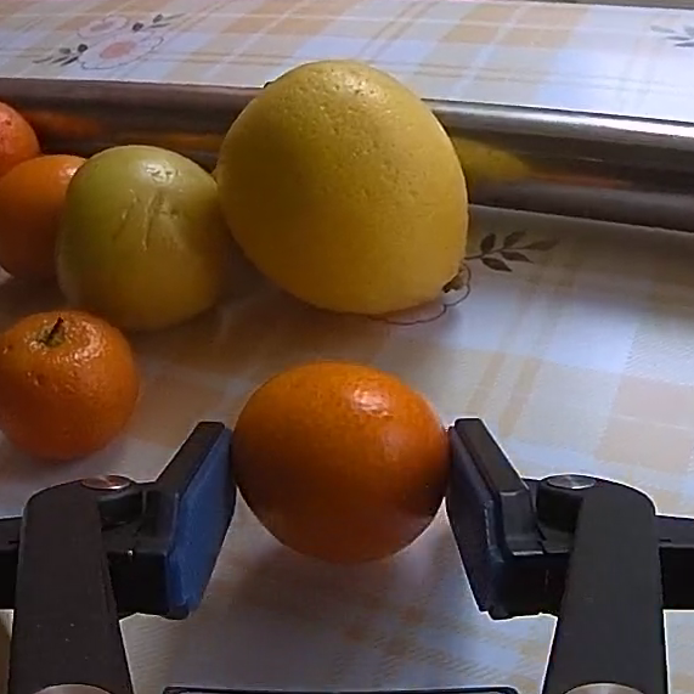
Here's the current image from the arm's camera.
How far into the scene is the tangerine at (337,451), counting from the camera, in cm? 12.3 cm
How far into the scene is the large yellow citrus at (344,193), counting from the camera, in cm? 19.1 cm
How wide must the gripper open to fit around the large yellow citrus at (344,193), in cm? 6.0 cm
